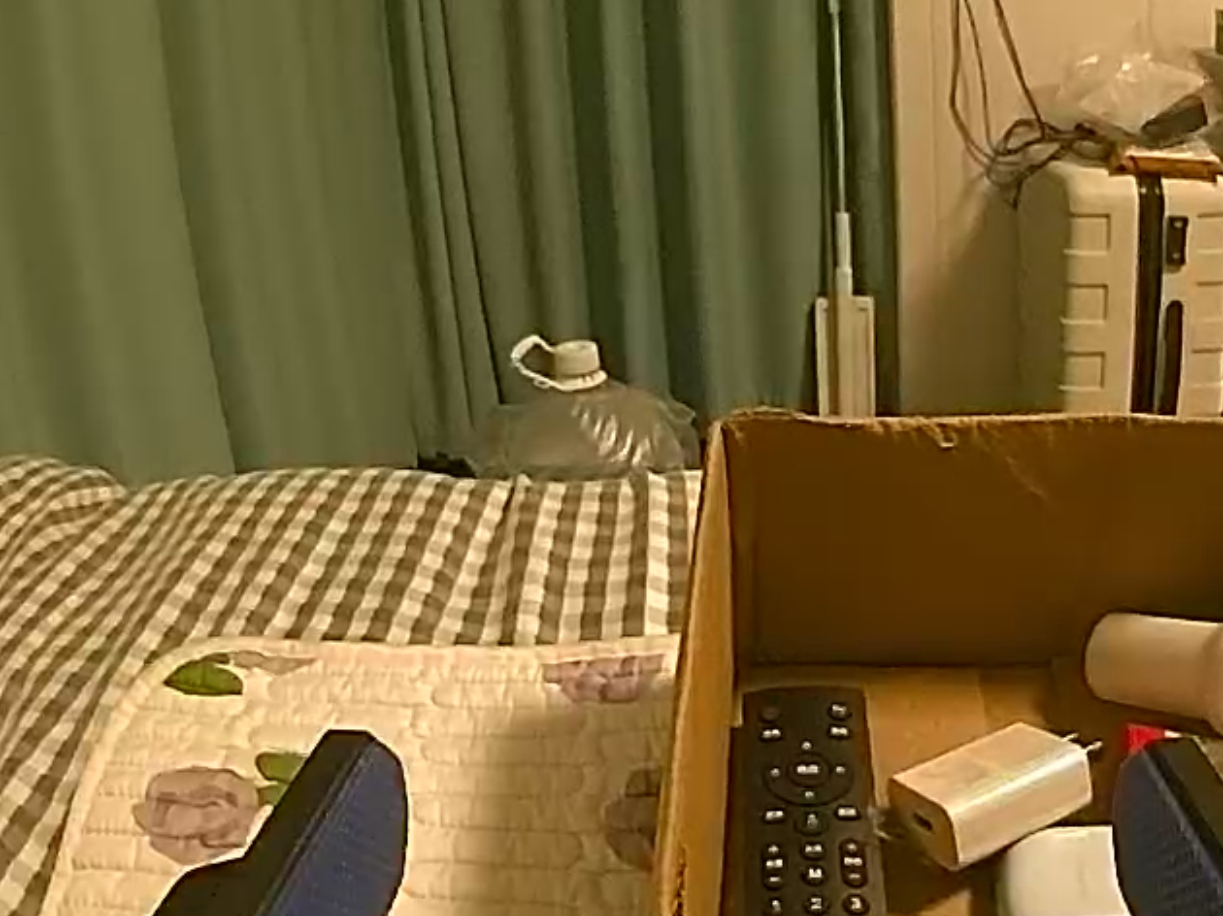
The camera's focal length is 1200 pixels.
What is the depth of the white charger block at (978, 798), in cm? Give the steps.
Physical size ≈ 6.2 cm
Edge pixels: (901, 832), (1085, 753)
Apparent size = sqrt((1085 - 901)^2 + (832 - 753)^2) = 200 px
Distance from the camera = focal length * physical size / apparent size = 1200 * 6.2 / 200 = 37.2 cm
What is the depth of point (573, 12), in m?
2.118
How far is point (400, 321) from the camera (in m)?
2.194
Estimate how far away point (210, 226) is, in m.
1.511
